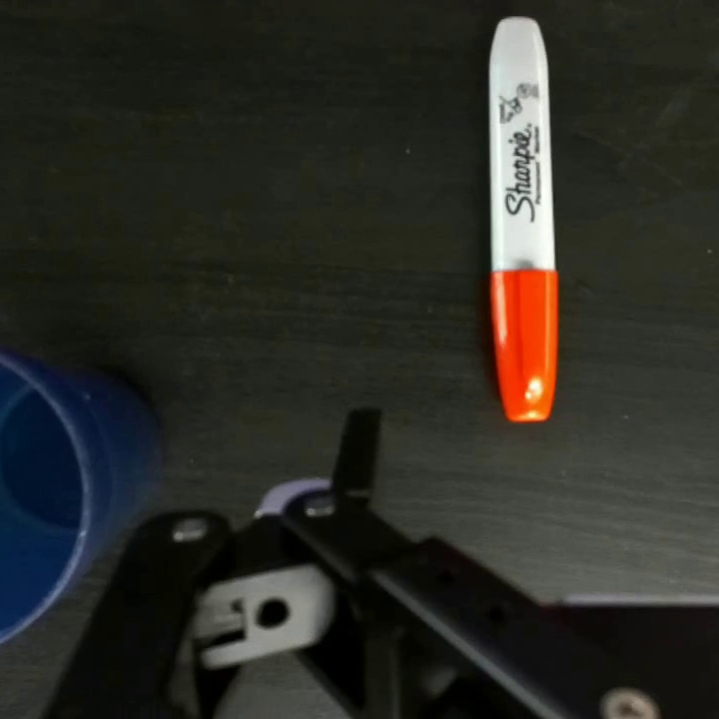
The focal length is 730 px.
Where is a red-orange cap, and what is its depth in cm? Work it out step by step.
Position in the image: (525, 288)
Edge pixels: (524, 270), (524, 420)
Span in pixels = 420 - 270 = 150 px
Actual span ≈ 5.2 cm
Distance = focal length · actual span / span in pixels = 730 · 5.2 / 150 = 25.3 cm
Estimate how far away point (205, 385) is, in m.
0.253
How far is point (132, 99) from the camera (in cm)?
25.0
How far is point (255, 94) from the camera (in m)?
0.253
